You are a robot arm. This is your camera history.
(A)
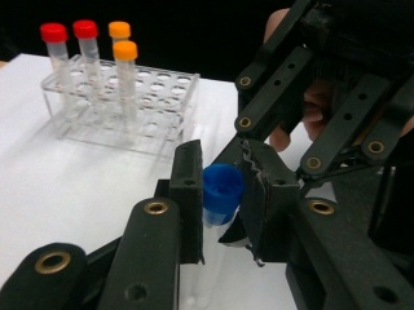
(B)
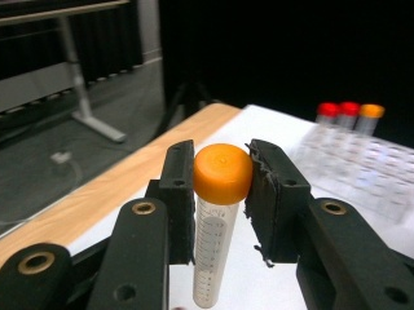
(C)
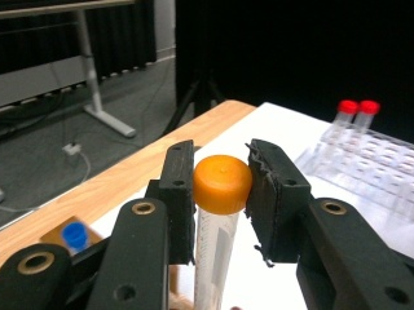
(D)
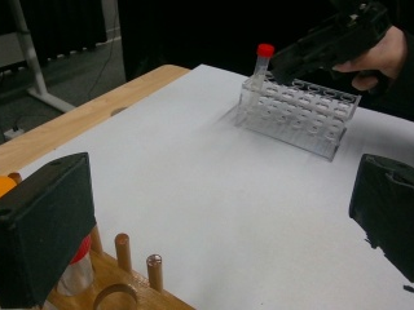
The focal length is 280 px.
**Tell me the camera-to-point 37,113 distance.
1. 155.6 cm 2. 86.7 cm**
1.

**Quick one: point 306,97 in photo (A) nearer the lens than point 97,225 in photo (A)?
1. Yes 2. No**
1.

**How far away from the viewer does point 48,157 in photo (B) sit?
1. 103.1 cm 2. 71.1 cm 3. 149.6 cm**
3.

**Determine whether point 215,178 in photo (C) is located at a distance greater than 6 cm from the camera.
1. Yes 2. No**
1.

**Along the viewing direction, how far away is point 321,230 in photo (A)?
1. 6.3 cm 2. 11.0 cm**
1.

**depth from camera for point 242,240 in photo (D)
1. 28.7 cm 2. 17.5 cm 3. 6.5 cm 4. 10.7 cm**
1.

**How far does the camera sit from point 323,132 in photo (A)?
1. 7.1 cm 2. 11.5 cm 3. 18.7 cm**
2.

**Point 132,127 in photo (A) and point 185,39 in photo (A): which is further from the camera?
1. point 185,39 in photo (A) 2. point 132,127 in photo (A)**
1.

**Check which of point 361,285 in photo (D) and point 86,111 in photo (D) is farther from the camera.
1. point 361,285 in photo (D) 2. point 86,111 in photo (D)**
2.

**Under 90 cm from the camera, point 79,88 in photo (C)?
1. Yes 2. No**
2.

